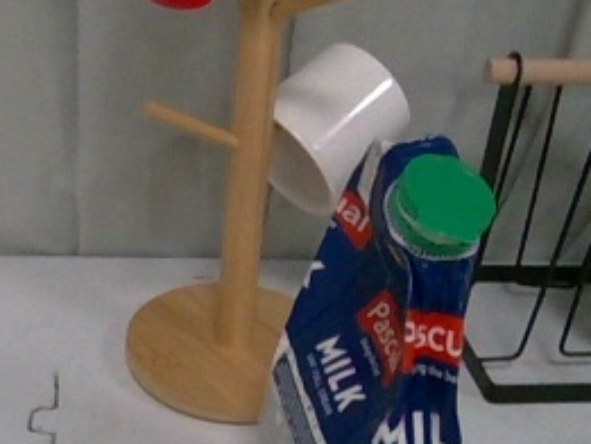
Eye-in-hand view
From the viewpoint of this photo, the milk located at (x=367, y=411) is 32 cm away.
The camera sees the surface at (x=503, y=177) at a depth of 58 cm.
The estimated depth of the surface at (x=460, y=182) from the camera is 29 cm.
Relative to the camera, the surface at (x=26, y=143) sits at a depth of 56 cm.
From where the picture was taken, the surface at (x=146, y=193) is about 59 cm away.
